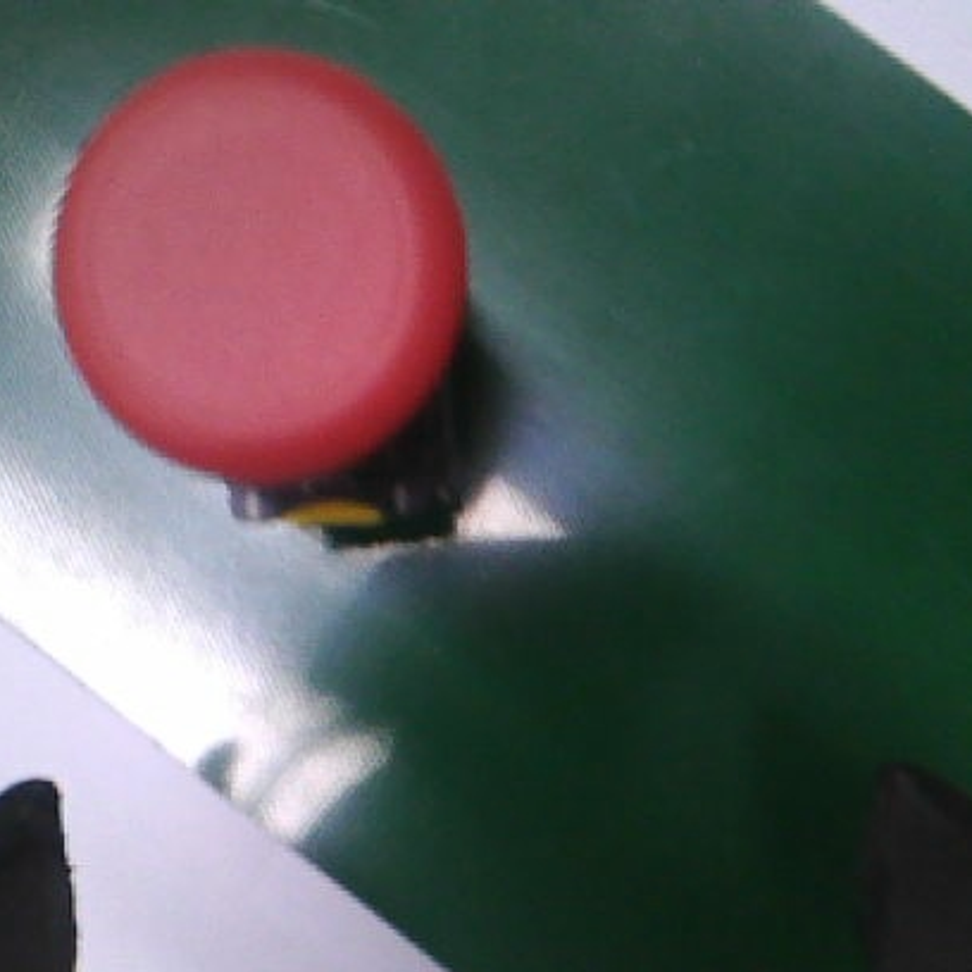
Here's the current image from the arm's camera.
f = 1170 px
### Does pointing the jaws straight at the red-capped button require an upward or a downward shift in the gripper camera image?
up

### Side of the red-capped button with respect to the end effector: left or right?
left

